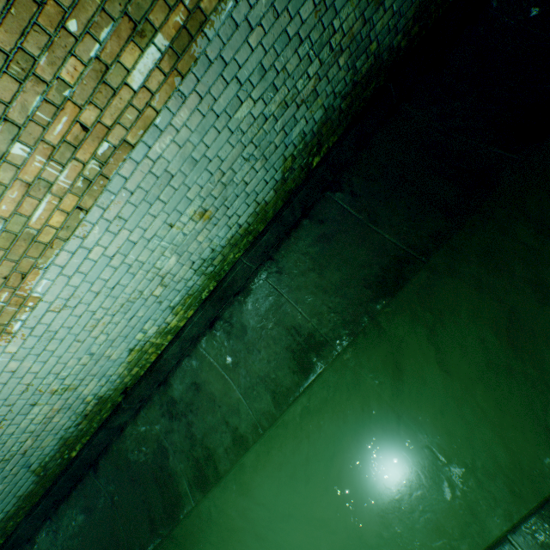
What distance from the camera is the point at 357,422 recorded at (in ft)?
8.76

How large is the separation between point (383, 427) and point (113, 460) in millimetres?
3684

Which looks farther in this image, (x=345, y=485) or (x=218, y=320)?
(x=218, y=320)

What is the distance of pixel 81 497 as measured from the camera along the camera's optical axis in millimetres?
3922

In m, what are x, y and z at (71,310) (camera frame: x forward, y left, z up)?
(2.59, 1.91, -0.34)

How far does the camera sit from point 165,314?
3.24m

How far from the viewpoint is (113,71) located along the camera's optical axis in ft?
5.86

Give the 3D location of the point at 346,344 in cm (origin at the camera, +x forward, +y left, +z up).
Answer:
(287, -75, -72)

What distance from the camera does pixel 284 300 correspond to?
10.9ft

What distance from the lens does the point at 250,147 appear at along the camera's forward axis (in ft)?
8.61

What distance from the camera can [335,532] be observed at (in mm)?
2467

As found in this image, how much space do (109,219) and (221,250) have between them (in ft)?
3.80

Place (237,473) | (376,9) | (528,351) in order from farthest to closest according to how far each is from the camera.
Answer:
(237,473)
(376,9)
(528,351)

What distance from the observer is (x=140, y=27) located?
5.70ft

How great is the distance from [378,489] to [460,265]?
2170 millimetres

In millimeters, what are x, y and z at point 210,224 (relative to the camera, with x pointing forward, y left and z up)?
(2877, 670, 526)

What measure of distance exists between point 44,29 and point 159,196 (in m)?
1.15

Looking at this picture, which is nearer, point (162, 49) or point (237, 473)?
point (162, 49)

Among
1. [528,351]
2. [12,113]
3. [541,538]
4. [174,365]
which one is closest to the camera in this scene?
[12,113]

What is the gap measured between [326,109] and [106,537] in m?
6.02

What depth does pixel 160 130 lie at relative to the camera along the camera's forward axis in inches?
84.0

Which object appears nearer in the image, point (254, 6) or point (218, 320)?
point (254, 6)

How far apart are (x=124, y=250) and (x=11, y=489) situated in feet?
12.2
